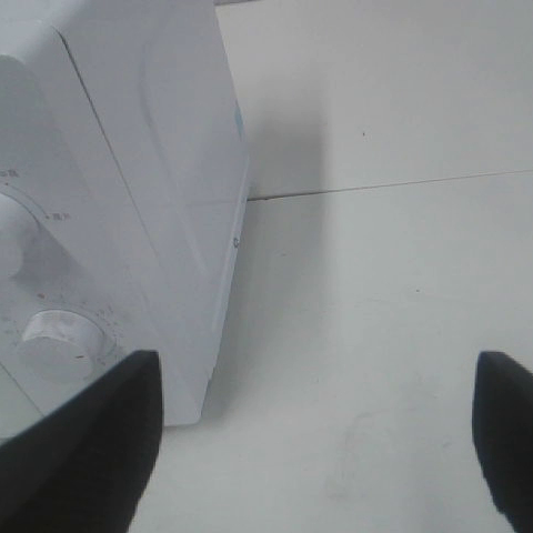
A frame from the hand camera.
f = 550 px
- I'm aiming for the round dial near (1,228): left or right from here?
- left
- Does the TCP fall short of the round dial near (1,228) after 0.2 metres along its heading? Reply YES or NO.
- NO
